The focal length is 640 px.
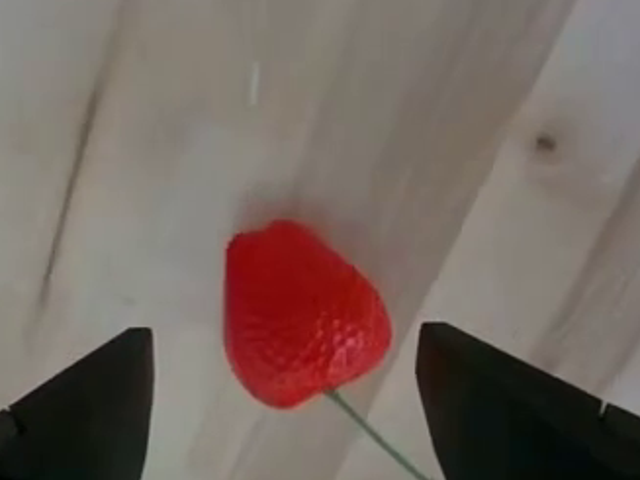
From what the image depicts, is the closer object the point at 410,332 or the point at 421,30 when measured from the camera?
the point at 421,30

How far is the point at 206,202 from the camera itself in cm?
15.5

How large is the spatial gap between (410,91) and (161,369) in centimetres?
9.7

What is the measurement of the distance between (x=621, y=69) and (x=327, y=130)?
0.066m

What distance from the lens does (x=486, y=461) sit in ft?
0.283

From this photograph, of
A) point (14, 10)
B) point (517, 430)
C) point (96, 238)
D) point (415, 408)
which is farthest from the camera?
point (415, 408)

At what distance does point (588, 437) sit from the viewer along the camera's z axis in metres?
0.071

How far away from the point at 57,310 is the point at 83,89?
0.059 metres

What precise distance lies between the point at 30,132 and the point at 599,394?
6.46 inches

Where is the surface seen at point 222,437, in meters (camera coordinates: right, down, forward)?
(-0.028, 0.057, 0.181)

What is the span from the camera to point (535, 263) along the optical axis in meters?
0.167

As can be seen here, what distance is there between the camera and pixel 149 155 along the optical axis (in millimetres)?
149

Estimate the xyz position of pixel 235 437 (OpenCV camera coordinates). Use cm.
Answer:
(-2.5, 5.7, 18.1)

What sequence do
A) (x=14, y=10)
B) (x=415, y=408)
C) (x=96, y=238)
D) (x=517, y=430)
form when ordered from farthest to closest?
1. (x=415, y=408)
2. (x=96, y=238)
3. (x=14, y=10)
4. (x=517, y=430)

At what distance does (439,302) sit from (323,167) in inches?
1.86

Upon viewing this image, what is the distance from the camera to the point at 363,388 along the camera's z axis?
0.177 meters

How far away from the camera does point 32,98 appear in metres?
0.143

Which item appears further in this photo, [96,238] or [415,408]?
[415,408]

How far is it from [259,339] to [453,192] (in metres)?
0.060

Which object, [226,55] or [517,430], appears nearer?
[517,430]

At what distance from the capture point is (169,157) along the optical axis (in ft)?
0.492

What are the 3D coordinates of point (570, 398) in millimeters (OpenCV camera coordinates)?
(30, 19, 80)

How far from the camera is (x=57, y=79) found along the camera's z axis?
0.464 ft
